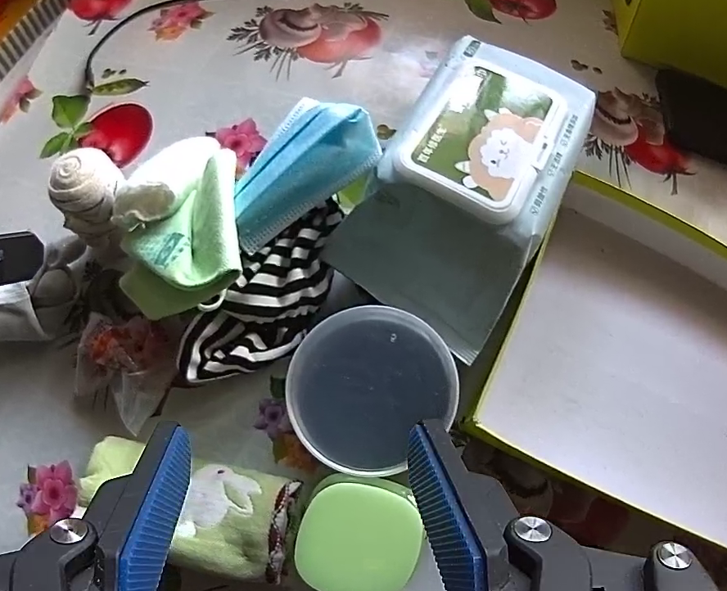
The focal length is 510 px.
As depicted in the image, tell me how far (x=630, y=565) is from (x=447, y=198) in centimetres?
17.5

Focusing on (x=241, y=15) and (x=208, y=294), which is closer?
(x=208, y=294)

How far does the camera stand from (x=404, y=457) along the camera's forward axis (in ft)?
0.63

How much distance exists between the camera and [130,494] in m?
0.08

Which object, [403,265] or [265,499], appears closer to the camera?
[265,499]

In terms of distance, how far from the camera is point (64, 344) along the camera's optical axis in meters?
0.28

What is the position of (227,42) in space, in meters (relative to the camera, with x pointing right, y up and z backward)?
(-0.104, 0.205, -0.358)

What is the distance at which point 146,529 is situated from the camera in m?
0.08

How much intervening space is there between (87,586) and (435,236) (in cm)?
20.1

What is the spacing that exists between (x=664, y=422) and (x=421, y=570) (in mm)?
154

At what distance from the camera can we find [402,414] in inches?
7.86

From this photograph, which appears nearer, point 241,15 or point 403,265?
point 403,265

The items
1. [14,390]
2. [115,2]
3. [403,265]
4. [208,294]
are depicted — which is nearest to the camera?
[208,294]

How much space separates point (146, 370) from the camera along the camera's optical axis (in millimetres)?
249

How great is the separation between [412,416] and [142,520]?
134mm

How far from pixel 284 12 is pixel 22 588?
0.42 meters

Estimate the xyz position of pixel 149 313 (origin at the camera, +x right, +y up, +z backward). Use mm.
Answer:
(-108, -9, -239)

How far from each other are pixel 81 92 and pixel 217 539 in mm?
369

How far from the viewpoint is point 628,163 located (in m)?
0.30

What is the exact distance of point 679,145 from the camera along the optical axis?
11.91 inches

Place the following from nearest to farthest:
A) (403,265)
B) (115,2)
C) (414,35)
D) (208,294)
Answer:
(208,294)
(403,265)
(414,35)
(115,2)

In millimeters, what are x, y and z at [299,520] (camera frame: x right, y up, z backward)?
(-27, -103, -213)

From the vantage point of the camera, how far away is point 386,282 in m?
0.25
